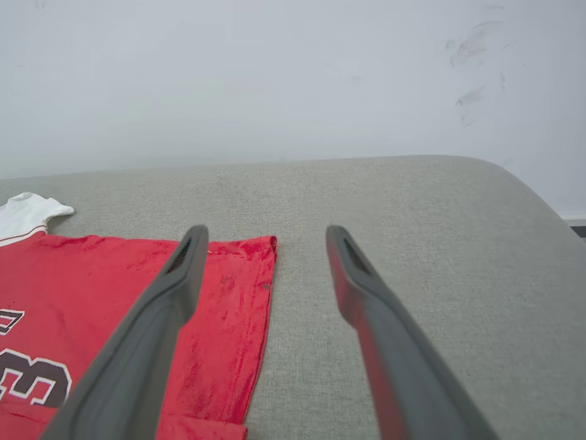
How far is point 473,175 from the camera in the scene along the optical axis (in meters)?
0.416

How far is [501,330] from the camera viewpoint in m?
0.240

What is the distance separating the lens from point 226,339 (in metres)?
0.228

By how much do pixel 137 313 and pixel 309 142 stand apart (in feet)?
1.944

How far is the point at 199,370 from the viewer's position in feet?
0.690

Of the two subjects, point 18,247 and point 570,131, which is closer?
point 18,247

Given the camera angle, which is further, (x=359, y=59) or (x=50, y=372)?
(x=359, y=59)

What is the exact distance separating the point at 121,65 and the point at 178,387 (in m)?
0.584

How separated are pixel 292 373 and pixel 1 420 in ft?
0.687

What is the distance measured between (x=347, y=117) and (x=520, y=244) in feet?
1.251

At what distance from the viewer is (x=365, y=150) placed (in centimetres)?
63.7

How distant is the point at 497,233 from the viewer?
323mm

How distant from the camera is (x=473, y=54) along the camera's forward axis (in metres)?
0.528

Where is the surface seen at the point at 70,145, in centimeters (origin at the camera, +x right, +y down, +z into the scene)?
(-51.1, -17.2, 62.9)

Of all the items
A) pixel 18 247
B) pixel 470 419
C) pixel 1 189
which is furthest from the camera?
pixel 1 189

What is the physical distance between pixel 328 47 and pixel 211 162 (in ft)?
1.065

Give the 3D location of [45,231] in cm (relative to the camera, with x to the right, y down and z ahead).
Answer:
(-30.2, 1.4, 33.2)

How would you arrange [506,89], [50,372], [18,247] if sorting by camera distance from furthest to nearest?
[506,89], [18,247], [50,372]

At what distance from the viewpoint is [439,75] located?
0.548 meters

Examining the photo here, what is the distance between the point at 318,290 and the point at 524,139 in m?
0.604

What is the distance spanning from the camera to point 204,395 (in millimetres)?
198

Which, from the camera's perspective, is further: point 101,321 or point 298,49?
point 298,49

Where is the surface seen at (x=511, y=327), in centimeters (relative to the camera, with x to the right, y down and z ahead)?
(16.8, 8.3, 24.2)
